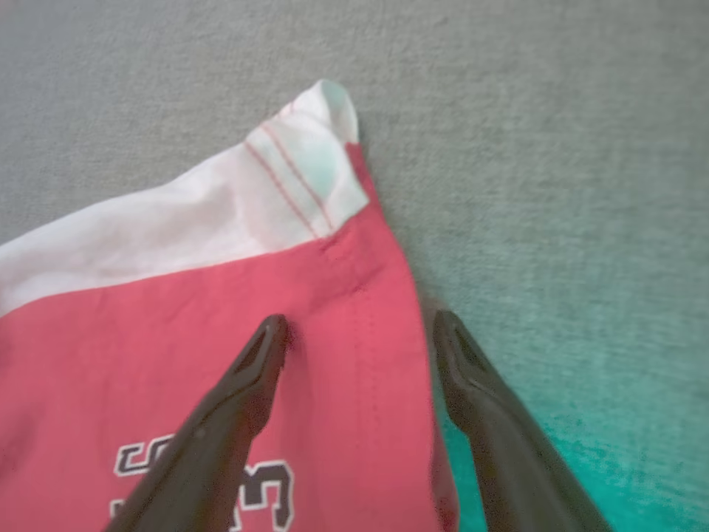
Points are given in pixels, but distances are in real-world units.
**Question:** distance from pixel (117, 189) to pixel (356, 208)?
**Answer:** about 0.114 m

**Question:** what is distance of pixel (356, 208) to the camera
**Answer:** about 0.102 m

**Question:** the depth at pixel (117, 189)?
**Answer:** about 0.155 m

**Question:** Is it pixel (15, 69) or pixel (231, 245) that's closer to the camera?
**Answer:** pixel (231, 245)

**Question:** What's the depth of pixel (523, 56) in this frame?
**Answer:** about 0.101 m

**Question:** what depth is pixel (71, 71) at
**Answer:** about 0.191 m

